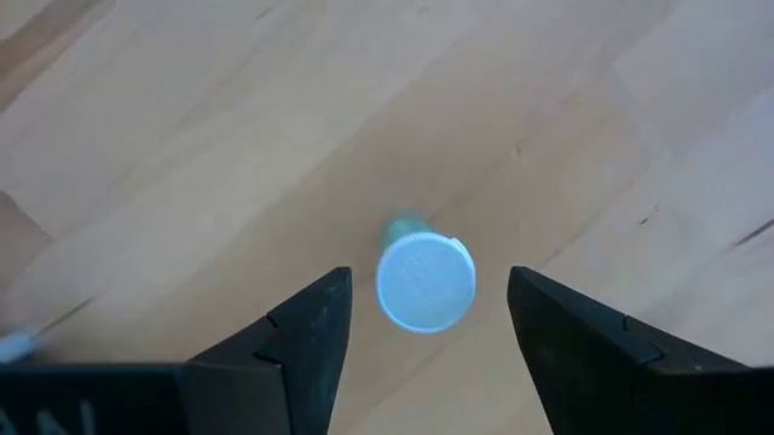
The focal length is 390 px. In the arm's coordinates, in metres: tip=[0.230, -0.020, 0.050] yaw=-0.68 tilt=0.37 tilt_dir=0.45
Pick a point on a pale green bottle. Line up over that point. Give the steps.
Pale green bottle: at (425, 282)
Going straight down, the gripper lands at: (426, 289)
Gap right in the image ≈ -0.001 m
Gap up in the image ≈ 0.003 m
Image right, in the arm's axes = (cos(yaw), sin(yaw)) = (cos(-0.68), sin(-0.68)) = (0.778, -0.629)
Image up, in the arm's axes = (-sin(yaw), cos(yaw)) = (0.629, 0.778)
Move = gap right × image right + gap up × image up = -0.001 × (0.778, -0.629) + 0.003 × (0.629, 0.778) = (0.001, 0.003) m
Goal = tip + move = (0.230, -0.020) + (0.001, 0.003) = (0.231, -0.017) m
Length of the move = √(0.001² + 0.003²) = 0.003 m
Already lined up (within 0.02 m)? 0.003 < 0.02, so yes
